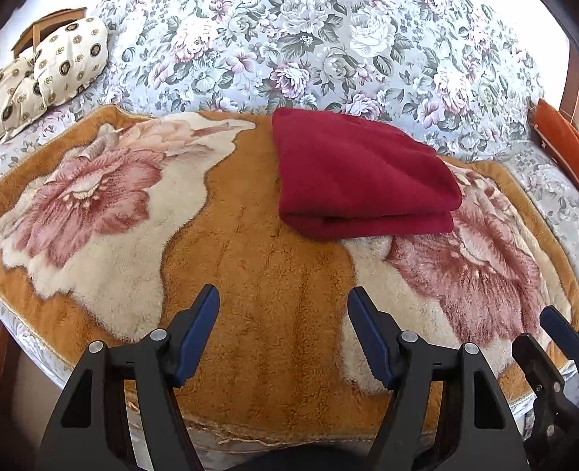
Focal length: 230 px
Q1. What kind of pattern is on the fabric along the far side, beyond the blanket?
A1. It has a floral pattern with flowers and leaves on a pale background.

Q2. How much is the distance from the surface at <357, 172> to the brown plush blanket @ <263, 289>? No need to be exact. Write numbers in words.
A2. five inches

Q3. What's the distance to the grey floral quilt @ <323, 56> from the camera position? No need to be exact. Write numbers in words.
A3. fourteen inches

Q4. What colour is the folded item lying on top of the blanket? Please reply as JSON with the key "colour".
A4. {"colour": "dark red"}

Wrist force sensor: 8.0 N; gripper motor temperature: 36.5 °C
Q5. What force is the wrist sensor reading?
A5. 8.0 N

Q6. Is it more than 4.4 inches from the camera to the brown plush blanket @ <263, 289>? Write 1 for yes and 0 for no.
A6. 1

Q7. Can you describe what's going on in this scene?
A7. A folded dark red cloth item rests on a plush brown and cream blanket with large flower designs. The blanket is spread over pale floral fabric, and black gripper parts reach in from the bottom of the view.

